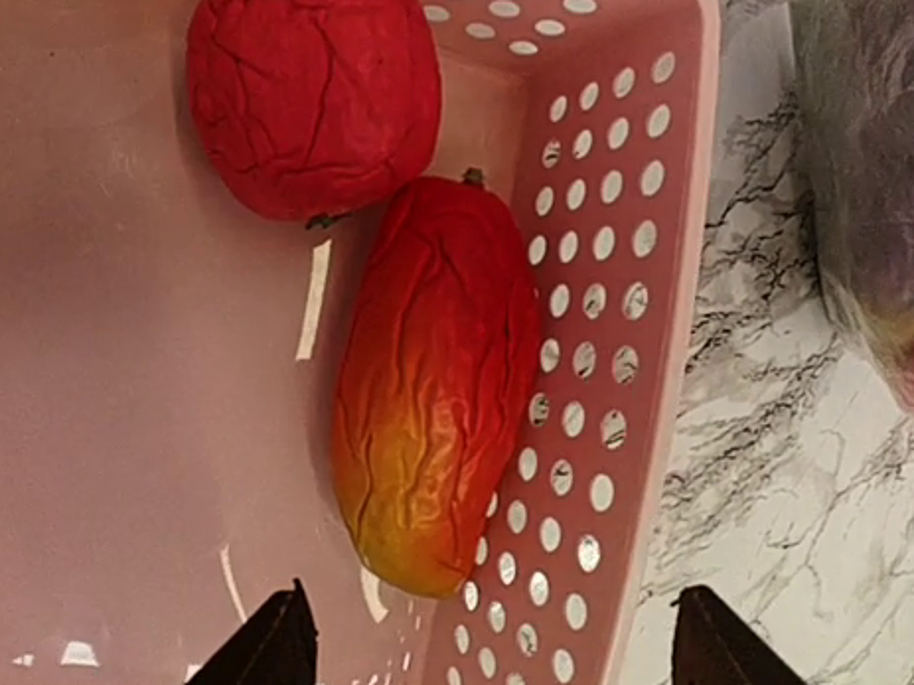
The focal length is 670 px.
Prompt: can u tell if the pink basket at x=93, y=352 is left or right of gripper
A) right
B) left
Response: B

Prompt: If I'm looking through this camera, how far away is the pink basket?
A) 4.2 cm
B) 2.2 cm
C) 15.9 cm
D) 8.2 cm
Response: C

